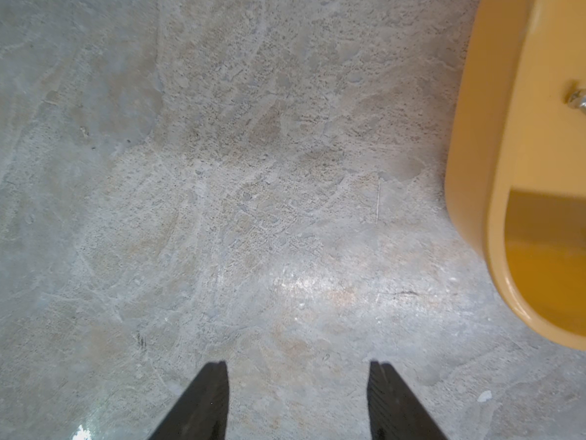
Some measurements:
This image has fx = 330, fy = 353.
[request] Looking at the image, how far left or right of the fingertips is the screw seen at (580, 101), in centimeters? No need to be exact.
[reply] Close to 13 centimeters to the right.
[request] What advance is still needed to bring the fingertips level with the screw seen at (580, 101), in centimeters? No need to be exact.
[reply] 9 centimeters in the pointing direction.
